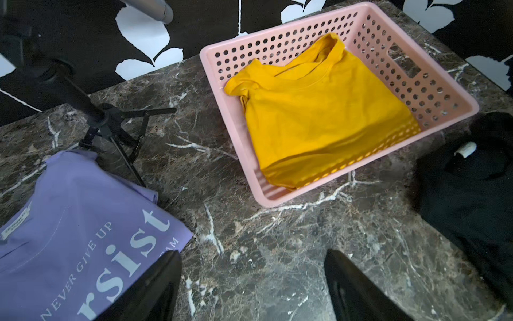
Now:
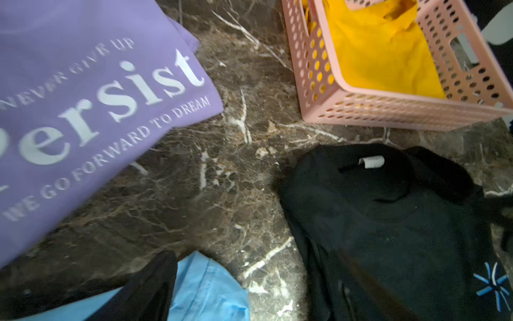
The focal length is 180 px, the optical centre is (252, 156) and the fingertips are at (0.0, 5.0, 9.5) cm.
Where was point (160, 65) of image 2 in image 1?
[134, 230]
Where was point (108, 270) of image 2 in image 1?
out of view
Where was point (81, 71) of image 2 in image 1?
[82, 268]
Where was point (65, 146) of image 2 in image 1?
out of view
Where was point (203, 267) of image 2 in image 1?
out of view
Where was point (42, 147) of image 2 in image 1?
out of view
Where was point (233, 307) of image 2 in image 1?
out of view
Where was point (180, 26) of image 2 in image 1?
[140, 187]
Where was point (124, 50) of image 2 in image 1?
[106, 235]
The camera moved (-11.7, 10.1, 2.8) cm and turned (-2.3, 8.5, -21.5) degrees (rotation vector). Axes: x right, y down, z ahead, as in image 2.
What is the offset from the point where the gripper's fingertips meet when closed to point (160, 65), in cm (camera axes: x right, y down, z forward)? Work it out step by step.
Match in image 1: (134, 230)
Lens distortion: small, but non-square pixels can throw off triangulation
Depth: about 18.4 cm
Right of the camera: about -9.4 cm
Down from the camera: about -8.7 cm
From the fingertips = (right, down, depth) - fingertips = (-9.4, -8.7, 18.4) - (0.0, 5.0, 9.5) = (-9.4, -13.7, 8.9) cm
Would the fingertips close on that exact spot? no
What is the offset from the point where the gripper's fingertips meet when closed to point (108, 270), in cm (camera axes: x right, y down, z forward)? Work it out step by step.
Match in image 1: out of view, so can't triangulate
Depth: about 14.9 cm
Right of the camera: about -12.0 cm
Down from the camera: about 8.9 cm
From the fingertips = (right, down, depth) - fingertips = (-12.0, 8.9, 14.9) - (0.0, 5.0, 9.5) = (-12.0, 3.9, 5.4) cm
Would the fingertips close on that exact spot? no
